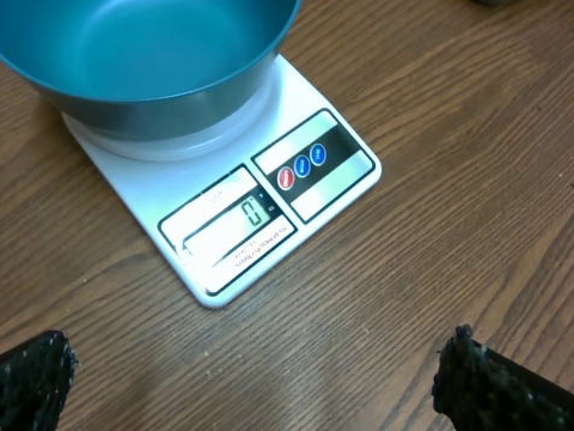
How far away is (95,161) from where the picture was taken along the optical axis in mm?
237

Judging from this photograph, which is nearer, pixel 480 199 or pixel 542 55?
pixel 480 199

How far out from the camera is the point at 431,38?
0.34m

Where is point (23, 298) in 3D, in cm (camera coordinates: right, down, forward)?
(-15.8, 5.0, 22.1)

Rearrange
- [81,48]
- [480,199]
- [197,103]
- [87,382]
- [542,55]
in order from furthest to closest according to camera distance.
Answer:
[542,55] → [480,199] → [81,48] → [87,382] → [197,103]

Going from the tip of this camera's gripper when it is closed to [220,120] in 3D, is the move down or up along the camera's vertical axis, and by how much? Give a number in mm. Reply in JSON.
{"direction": "up", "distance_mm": 89}

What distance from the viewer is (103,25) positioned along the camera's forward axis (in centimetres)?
24.9

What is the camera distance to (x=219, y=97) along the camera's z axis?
7.37 inches

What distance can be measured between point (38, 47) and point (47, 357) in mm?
207

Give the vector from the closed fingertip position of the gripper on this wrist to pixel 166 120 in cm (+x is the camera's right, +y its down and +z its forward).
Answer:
(-5.2, -8.1, 9.3)

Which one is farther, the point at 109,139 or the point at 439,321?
the point at 439,321

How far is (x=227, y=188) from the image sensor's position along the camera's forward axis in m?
0.24

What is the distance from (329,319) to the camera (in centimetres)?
24.1

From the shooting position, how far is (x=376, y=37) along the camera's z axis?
33.1cm

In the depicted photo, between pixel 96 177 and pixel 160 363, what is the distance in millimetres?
130

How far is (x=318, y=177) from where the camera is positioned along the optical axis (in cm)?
25.6

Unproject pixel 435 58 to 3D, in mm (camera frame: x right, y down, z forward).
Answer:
(123, -131, 331)

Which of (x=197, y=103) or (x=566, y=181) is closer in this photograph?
(x=197, y=103)

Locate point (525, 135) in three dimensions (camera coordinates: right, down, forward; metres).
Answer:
(0.184, -0.062, 0.311)

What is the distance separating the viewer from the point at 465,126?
12.13 inches

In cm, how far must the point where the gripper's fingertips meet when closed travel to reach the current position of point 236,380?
14.2

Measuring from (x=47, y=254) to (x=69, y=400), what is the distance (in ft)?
0.29

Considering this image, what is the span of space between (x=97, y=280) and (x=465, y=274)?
236 mm

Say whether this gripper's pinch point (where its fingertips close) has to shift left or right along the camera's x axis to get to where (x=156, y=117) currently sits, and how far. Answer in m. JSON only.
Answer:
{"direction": "left", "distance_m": 0.055}

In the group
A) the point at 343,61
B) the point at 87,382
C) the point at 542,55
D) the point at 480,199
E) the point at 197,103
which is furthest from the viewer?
the point at 542,55

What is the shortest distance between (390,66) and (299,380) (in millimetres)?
249

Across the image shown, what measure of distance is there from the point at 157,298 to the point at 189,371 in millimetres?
47
